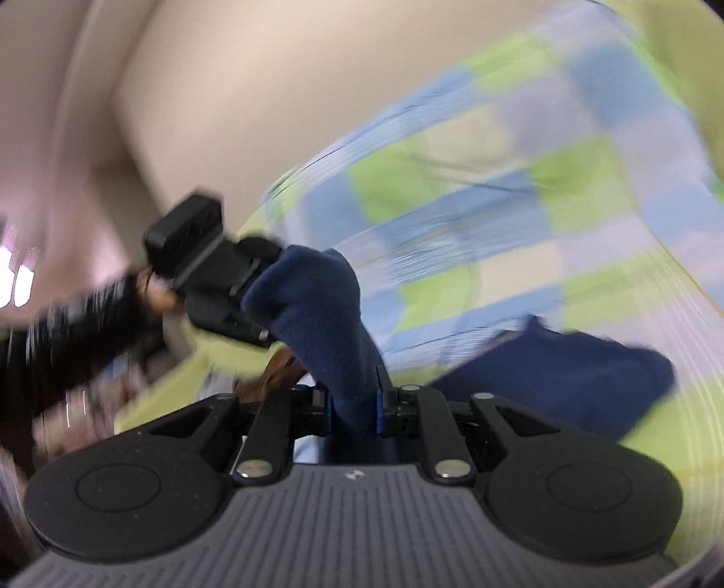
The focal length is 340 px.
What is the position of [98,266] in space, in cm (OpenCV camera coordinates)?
(-218.0, -25.6, 220.2)

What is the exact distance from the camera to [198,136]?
122.8cm

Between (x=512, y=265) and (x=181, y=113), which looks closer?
(x=512, y=265)

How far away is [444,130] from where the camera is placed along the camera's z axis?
1.795ft

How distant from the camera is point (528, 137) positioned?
0.462m

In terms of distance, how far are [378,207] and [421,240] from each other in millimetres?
112

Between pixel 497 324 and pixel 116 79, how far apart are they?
2.269m

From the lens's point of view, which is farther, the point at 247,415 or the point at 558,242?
the point at 558,242

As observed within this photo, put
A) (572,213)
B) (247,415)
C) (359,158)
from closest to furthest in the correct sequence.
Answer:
(247,415), (572,213), (359,158)

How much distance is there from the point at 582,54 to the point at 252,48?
1108mm

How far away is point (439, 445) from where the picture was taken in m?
0.066

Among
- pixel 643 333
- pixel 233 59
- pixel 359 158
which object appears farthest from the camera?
pixel 233 59

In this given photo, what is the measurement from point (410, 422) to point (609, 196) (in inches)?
20.96

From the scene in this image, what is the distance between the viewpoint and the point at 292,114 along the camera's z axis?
1.014 m

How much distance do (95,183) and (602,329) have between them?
9.229 ft

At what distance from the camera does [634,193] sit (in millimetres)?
371

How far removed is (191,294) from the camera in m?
0.307

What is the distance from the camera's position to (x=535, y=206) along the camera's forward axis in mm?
501

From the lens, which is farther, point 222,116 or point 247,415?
point 222,116

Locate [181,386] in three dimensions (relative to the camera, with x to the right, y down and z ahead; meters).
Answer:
(-0.746, 0.378, 1.245)

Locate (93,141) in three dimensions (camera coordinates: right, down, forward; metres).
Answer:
(-1.785, -1.045, 1.559)

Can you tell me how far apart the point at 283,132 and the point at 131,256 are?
170.8cm

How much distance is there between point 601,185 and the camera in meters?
0.411
